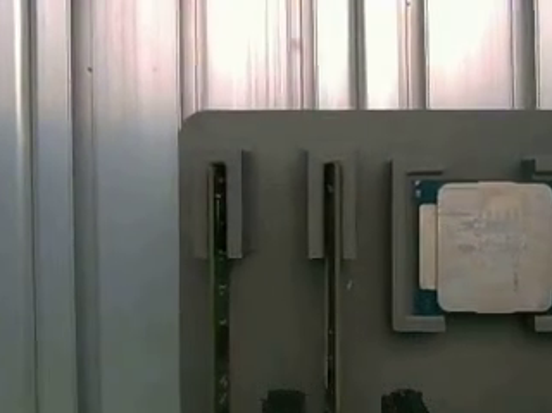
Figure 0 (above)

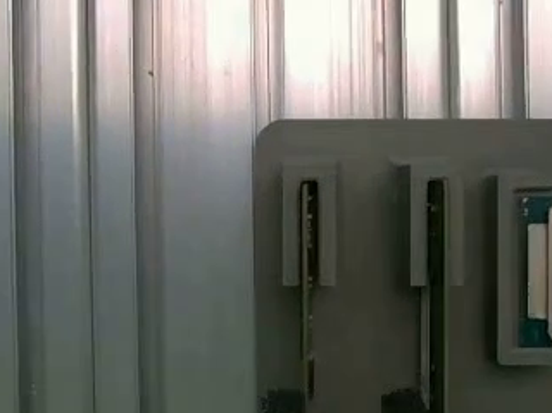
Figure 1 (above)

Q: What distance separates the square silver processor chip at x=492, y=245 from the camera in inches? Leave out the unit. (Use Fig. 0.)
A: 8.7
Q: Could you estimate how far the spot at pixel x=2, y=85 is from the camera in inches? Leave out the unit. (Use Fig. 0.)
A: 9.7
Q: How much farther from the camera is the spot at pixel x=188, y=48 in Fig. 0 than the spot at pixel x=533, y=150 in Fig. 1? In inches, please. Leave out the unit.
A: 1.4
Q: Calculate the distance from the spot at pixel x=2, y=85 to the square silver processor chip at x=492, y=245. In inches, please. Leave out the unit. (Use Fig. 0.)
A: 7.1
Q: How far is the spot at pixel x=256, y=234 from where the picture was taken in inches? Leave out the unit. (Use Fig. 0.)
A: 9.3
